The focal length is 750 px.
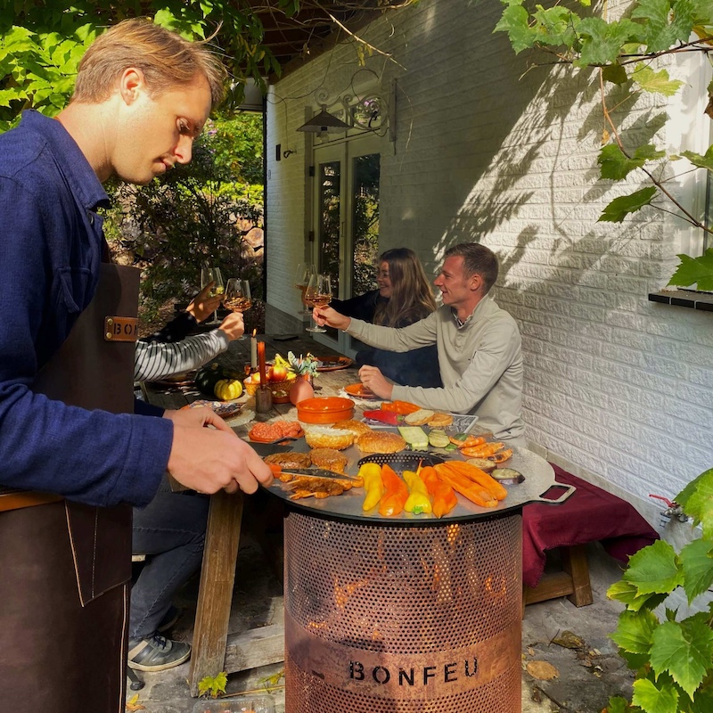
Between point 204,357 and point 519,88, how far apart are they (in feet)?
9.17

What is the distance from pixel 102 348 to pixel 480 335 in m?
2.89

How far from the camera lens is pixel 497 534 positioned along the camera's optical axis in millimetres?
2262

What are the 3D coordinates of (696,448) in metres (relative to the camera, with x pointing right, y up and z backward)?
(1.57, -0.42, -3.46)

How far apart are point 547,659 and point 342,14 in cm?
746

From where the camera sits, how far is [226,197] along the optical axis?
44.6ft

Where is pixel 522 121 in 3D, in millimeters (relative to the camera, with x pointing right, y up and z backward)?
(1094, 1546, -4941)

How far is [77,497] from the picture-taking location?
1.34m

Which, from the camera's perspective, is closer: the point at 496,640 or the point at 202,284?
the point at 496,640

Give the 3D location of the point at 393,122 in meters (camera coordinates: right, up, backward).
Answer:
(0.35, 2.22, -7.13)

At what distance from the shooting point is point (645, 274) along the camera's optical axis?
3748mm

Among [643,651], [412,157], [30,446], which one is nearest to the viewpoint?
[30,446]

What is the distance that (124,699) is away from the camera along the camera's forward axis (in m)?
1.80

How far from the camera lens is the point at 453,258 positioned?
4250 millimetres

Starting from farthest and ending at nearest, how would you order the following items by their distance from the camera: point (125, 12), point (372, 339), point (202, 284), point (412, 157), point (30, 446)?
1. point (412, 157)
2. point (372, 339)
3. point (202, 284)
4. point (125, 12)
5. point (30, 446)

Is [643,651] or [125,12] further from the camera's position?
[125,12]

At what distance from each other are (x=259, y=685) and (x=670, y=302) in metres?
2.53

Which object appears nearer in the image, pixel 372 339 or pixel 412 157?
pixel 372 339

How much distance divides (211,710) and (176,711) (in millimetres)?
263

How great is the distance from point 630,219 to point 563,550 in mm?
1744

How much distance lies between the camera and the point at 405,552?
2.18 meters

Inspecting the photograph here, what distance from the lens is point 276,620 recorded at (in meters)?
3.77

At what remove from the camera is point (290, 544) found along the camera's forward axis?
2.38 m
